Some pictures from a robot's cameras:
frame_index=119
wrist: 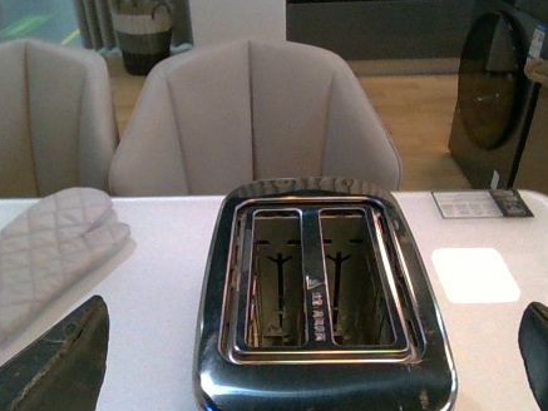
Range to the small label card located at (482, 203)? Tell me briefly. Looks like 75.6 centimetres.
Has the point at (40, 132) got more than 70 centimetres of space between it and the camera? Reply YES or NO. YES.
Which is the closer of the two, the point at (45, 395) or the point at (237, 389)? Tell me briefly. Closer: the point at (45, 395)
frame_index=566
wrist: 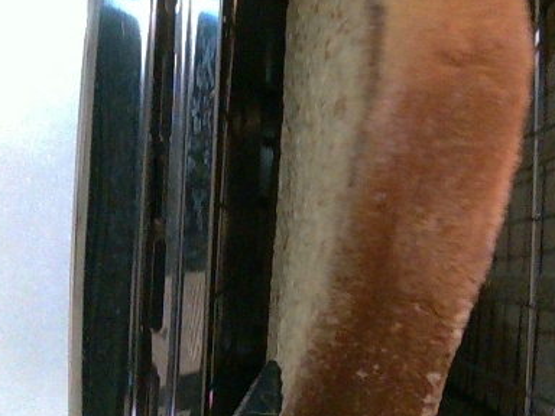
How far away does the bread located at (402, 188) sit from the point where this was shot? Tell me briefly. 6.0 centimetres.
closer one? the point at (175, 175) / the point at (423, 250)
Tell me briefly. The point at (423, 250) is closer.
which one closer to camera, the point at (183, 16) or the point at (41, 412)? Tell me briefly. The closer one is the point at (183, 16).
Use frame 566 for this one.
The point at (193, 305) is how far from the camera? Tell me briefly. I'd estimate 13.3 centimetres.
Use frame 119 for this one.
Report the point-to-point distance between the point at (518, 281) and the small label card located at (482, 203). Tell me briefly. Roughly 16.8 centimetres.
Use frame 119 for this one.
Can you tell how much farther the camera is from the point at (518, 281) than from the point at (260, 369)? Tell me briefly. My estimate is 33.9 centimetres.
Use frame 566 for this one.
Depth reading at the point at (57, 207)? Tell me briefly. Approximately 32.0 centimetres.
